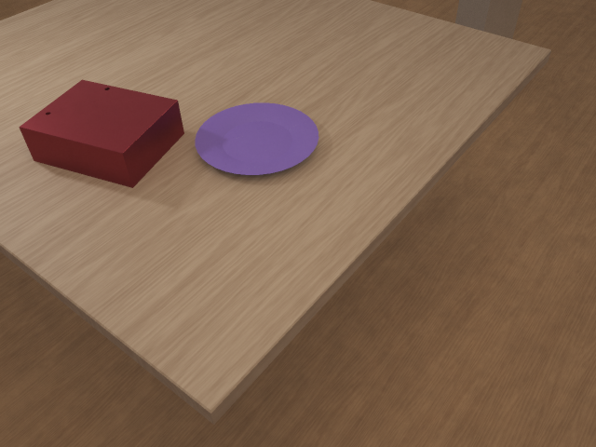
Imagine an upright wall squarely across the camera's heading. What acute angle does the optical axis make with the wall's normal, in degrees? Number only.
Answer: 44
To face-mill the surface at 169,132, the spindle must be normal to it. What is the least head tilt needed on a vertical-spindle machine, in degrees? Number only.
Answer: 90
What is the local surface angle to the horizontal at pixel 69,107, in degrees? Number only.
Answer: 0
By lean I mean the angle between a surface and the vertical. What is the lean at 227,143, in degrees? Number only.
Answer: 89
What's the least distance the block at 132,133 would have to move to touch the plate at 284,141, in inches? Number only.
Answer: 1.2
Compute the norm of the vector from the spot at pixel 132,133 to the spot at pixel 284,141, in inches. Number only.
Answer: 9.8
